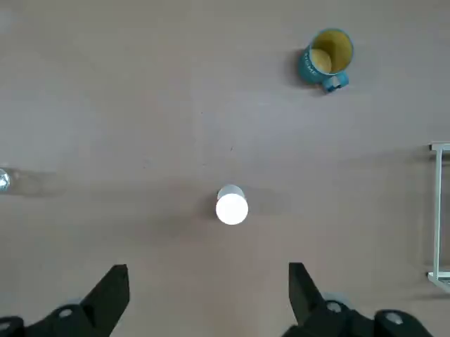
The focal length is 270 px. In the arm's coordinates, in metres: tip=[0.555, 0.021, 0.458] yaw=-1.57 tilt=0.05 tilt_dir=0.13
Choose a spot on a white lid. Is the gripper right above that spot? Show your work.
White lid: at (232, 207)
Going straight down, the gripper lands at: (224, 180)
Offset right in the image ≈ 0.016 m
Offset up in the image ≈ -0.032 m
Image right, in the arm's axes = (cos(yaw), sin(yaw)) = (cos(-1.57), sin(-1.57)) = (0.001, -1.000)
Image up, in the arm's axes = (-sin(yaw), cos(yaw)) = (1.000, 0.001)
Move = offset right · image right + offset up · image up = 0.016 · (0.001, -1.000) + (-0.032) · (1.000, 0.001) = (-0.032, -0.016) m
New position = tip + move = (0.555, 0.021) + (-0.032, -0.016) = (0.523, 0.005) m
Distance to move = √((-0.032)² + (-0.016)²) = 0.036 m
Lined up (within 0.02 m)? 0.036 ≥ 0.02, so no
